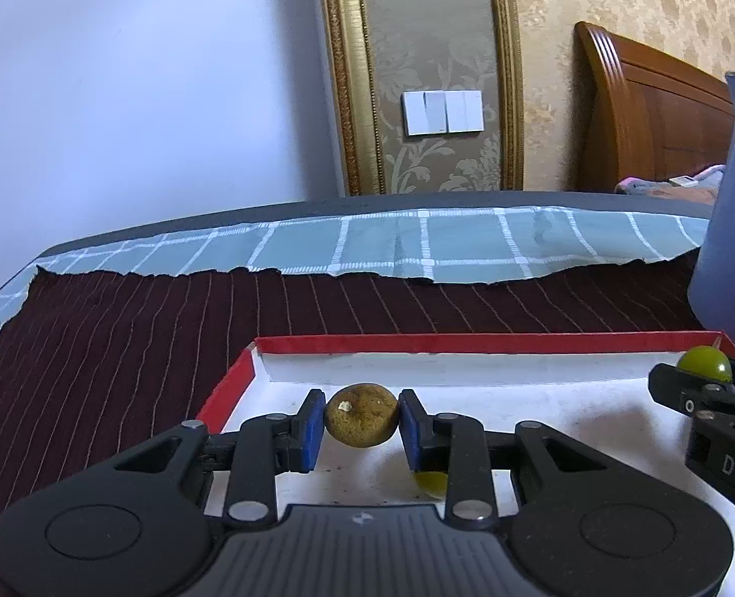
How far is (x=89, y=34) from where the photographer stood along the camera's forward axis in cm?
50.3

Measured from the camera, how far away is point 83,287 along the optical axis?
1.265ft

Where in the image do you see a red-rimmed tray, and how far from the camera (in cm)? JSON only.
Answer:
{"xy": [467, 344], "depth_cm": 20.4}

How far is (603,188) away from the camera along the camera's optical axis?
0.81 metres

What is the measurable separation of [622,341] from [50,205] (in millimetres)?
1057

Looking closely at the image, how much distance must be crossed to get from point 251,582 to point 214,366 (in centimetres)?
23.0

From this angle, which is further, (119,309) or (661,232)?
(661,232)

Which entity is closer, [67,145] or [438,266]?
[438,266]

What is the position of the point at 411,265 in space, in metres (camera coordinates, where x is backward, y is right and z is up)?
(-0.351, 0.041, 0.031)

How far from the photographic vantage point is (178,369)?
0.25 metres

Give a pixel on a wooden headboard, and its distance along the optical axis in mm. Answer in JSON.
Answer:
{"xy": [655, 116], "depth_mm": 742}

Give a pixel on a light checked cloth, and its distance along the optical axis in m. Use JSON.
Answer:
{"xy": [416, 246], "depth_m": 0.385}

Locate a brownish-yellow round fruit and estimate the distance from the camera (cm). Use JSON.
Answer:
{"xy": [361, 420], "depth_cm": 13.4}

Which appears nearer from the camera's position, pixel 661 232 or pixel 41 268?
pixel 661 232

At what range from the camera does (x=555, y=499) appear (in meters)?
0.06

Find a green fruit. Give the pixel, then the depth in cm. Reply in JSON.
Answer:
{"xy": [431, 482], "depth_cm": 15.0}

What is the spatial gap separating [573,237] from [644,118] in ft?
2.45

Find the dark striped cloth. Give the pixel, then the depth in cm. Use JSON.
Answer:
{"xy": [110, 356], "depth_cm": 26.8}

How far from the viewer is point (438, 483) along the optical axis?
146mm

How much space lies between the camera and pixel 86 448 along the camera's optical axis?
0.19m

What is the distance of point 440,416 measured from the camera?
0.358 feet

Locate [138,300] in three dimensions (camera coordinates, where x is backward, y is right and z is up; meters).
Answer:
(-0.341, -0.233, 0.000)

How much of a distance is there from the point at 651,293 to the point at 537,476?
0.30 metres
